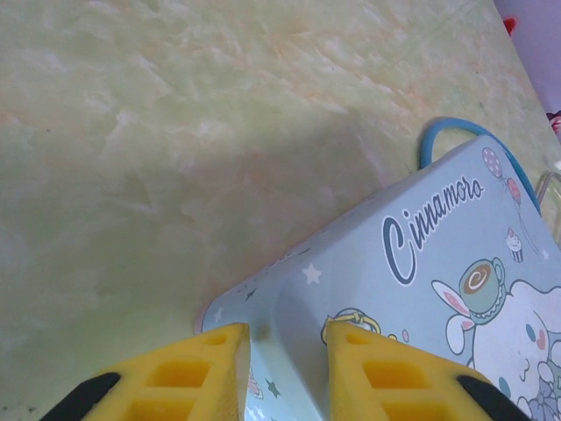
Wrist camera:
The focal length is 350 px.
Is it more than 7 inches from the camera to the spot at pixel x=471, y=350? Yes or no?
No

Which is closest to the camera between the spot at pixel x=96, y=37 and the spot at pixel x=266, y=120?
The spot at pixel x=96, y=37

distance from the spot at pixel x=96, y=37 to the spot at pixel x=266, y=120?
3.8 inches

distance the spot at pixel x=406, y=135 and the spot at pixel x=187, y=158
7.4 inches

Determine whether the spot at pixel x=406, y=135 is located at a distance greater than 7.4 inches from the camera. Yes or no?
Yes

